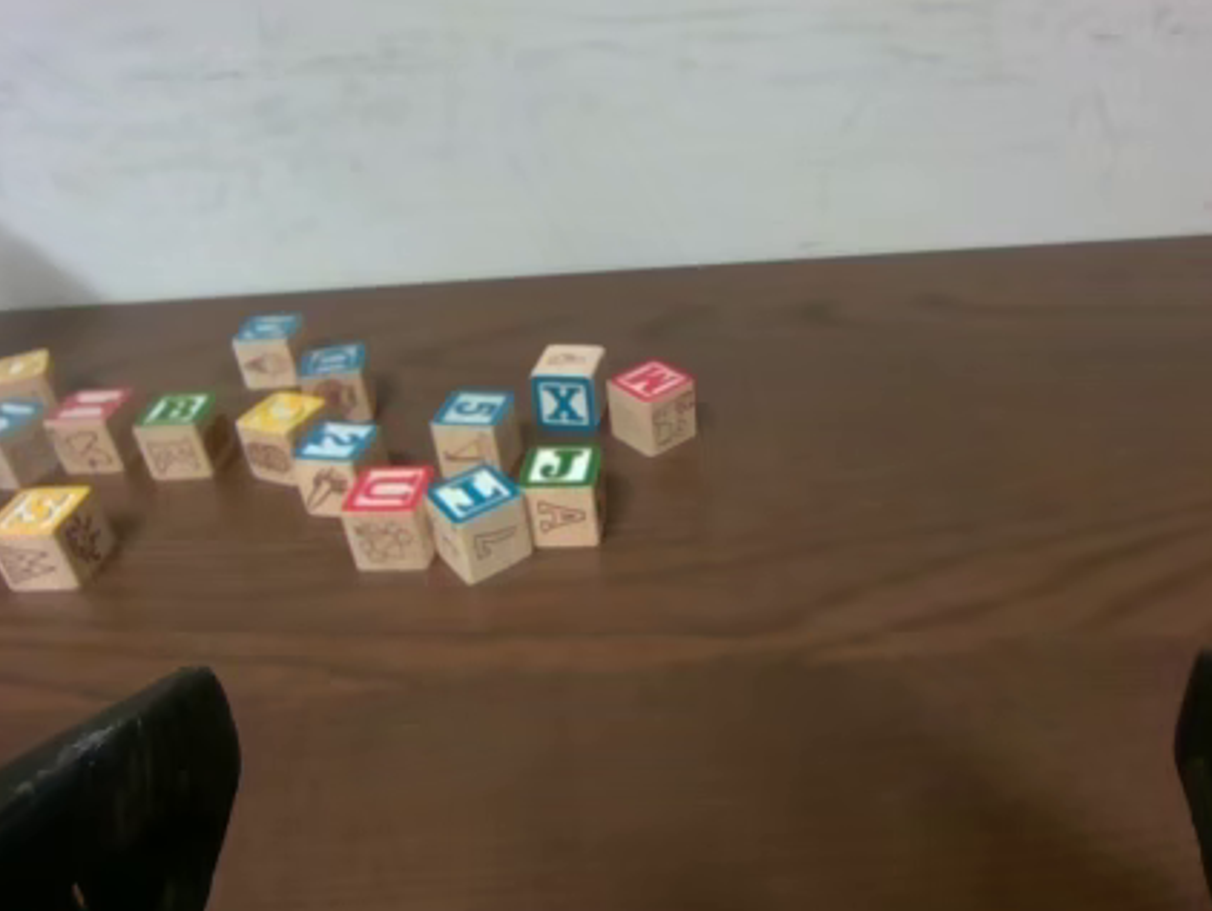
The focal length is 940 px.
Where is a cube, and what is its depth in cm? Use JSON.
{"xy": [383, 510], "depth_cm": 35.9}
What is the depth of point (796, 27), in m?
0.546
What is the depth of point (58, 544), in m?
0.362
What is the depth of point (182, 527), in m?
0.409
